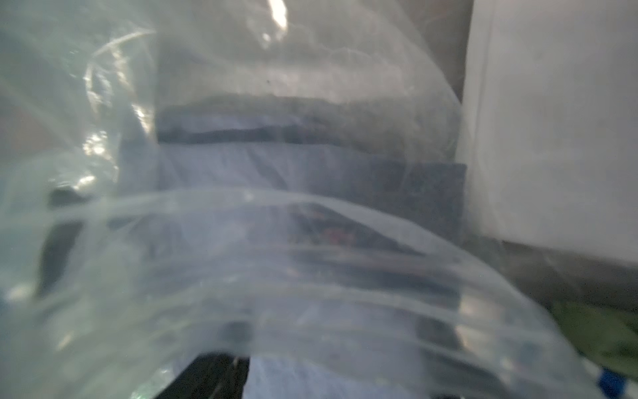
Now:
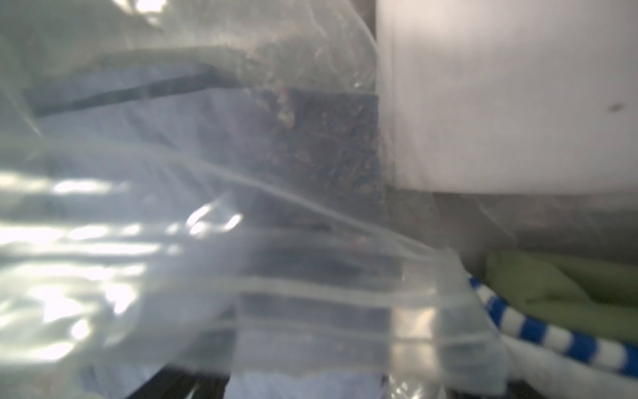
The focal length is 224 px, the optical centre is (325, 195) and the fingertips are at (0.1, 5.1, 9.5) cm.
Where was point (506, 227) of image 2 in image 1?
[571, 280]
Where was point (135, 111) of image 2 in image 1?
[255, 152]
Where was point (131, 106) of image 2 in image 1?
[253, 147]
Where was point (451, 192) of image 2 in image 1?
[521, 243]
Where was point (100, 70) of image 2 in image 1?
[219, 110]
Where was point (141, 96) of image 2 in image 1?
[261, 140]
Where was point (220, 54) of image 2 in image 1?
[317, 106]
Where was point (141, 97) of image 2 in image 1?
[262, 141]
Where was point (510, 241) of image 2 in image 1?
[577, 295]
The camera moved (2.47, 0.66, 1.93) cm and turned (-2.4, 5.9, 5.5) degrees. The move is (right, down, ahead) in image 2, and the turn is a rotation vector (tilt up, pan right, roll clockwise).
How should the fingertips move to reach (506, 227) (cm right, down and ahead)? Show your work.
Same point in image 1: (571, 280)
Lens distortion: small
With the camera's turn undone = (571, 280) rotated by (2.4, -5.9, -5.5) degrees = (528, 242)
Parallax in x = 528 − 506 = 22 px
Pixels from centre = 528 − 325 = 203 px
Depth = (focal length × move right − pixels from centre × move ahead) / parallax = (224 × 2.47 − 203 × 1.93) / 22 = (553.28 − 391.79) / 22 = 161.49 / 22 = 7.3 cm
Right of the camera = (x − centre x) × depth / focal length = (506 − 325) × 7.3 / 224 = 5.9 cm
Down from the camera = (y − centre y) × depth / focal length = (227 − 195) × 7.3 / 224 = 1.0 cm
From the fingertips = (right, down, depth) − fingertips = (5.9, 1.0, 7.3) − (0.1, 5.1, 9.5) = (5.8, -4.1, -2.2) cm
Between the fingers? no
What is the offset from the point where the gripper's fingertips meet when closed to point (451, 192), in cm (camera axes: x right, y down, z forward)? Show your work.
Same point in image 1: (521, 243)
Lens distortion: small
With the camera's turn undone = (521, 243) rotated by (2.4, -5.9, -5.5) degrees = (485, 214)
Parallax in x = 485 − 451 = 34 px
Pixels from centre = 485 − 325 = 160 px
Depth = (focal length × move right − pixels from centre × move ahead) / parallax = (224 × 2.47 − 160 × 1.93) / 34 = (553.28 − 308.8) / 34 = 244.48 / 34 = 7.2 cm
Right of the camera = (x − centre x) × depth / focal length = (451 − 325) × 7.2 / 224 = 4.0 cm
Down from the camera = (y − centre y) × depth / focal length = (192 − 195) × 7.2 / 224 = -0.1 cm
From the fingertips = (right, down, depth) − fingertips = (4.0, -0.1, 7.2) − (0.1, 5.1, 9.5) = (3.9, -5.2, -2.3) cm
Between the fingers? no
